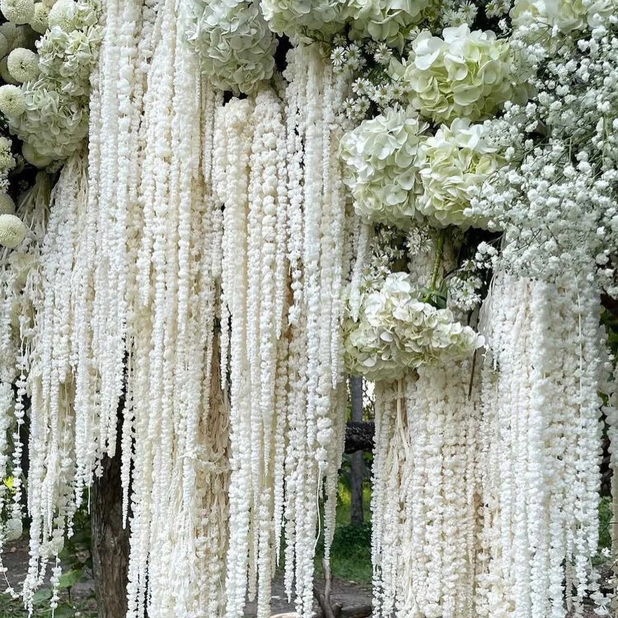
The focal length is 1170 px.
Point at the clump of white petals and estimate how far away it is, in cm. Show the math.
Pixel: (404, 332)
Opposite edges: (347, 333), (481, 337)
Span in pixels = √((481 − 347)² + (337 − 333)²) = 134 px
Real span ≈ 19.0 cm
Distance from the camera = focal length × real span / span in pixels = 1170 × 19.0 / 134 = 165.9 cm
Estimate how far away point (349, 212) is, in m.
1.699
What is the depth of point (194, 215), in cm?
173.1
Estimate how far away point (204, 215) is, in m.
1.737
